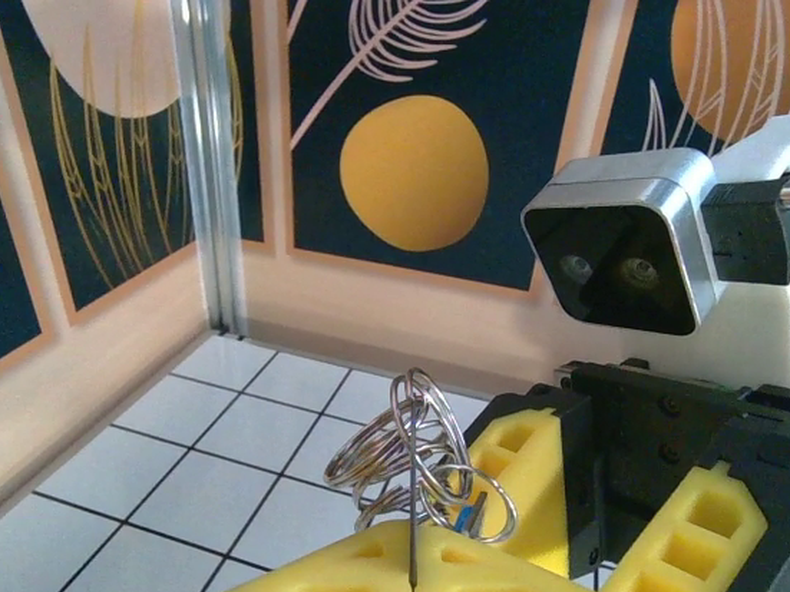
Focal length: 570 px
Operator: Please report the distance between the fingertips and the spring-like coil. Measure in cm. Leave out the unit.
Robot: 2
